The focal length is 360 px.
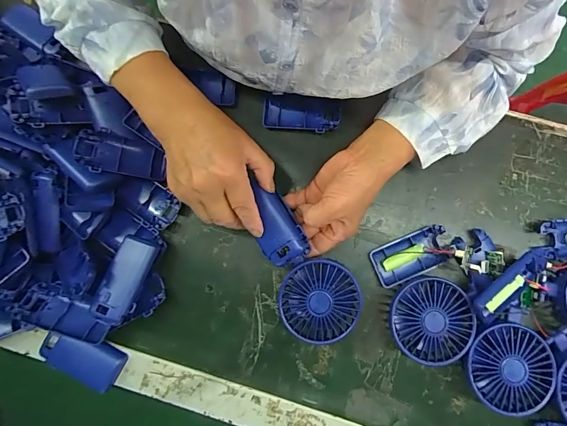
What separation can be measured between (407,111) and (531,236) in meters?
0.22

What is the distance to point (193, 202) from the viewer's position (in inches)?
13.56

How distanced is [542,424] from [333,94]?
41.3 cm

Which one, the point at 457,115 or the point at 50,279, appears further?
the point at 50,279

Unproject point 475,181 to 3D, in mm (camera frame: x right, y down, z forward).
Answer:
(236, -39, 410)

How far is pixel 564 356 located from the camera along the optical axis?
349 mm

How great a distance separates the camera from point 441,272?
0.41m

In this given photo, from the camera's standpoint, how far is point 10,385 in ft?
1.67

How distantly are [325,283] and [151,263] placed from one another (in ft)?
0.65

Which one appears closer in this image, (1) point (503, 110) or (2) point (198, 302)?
(1) point (503, 110)

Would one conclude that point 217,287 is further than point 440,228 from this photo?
Yes

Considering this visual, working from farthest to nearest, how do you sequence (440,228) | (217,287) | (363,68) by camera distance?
(217,287) > (440,228) > (363,68)

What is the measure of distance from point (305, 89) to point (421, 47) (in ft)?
0.41

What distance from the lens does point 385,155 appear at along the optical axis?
0.36 m

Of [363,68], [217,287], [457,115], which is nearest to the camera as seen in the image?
[363,68]

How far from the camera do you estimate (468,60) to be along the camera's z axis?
0.34 m

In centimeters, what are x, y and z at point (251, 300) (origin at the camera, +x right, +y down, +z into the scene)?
(-3.4, 9.9, 43.7)

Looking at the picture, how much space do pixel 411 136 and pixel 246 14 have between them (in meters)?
0.20

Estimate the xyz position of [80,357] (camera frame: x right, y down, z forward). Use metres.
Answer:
(-0.213, 0.152, 0.432)

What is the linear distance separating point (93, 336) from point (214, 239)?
155 millimetres

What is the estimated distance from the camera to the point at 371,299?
422 mm

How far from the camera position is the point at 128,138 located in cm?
43.7

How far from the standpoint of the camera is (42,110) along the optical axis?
430 millimetres
